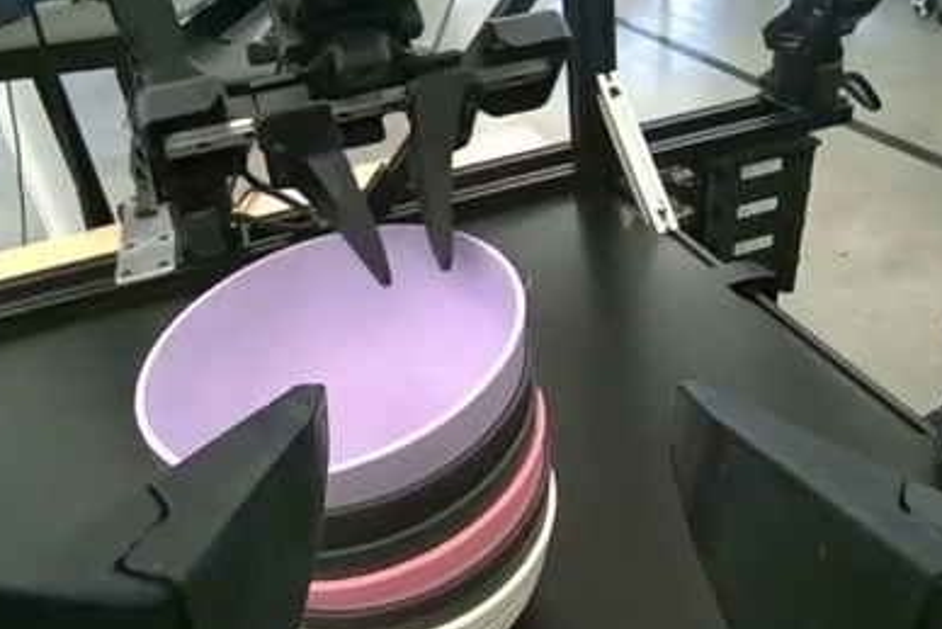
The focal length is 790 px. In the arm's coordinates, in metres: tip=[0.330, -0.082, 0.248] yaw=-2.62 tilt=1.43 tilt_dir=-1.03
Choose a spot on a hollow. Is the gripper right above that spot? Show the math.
Hollow: pixel (355, 363)
Going straight down, the gripper lands: below the image
Offset right in the image ≈ -0.063 m
Offset up in the image ≈ 0.212 m
Image right, in the arm's axes = (cos(yaw), sin(yaw)) = (cos(-2.62), sin(-2.62)) = (-0.867, -0.498)
Image up, in the arm's axes = (-sin(yaw), cos(yaw)) = (0.498, -0.867)
Move = offset right · image right + offset up · image up = -0.063 · (-0.867, -0.498) + 0.212 · (0.498, -0.867) = (0.160, -0.152) m
Target = tip + move = (0.330, -0.082) + (0.160, -0.152) = (0.490, -0.234) m
Distance to move = √(0.160² + (-0.152)²) = 0.221 m
Lined up (within 0.02 m)? 0.221 ≥ 0.02, so no
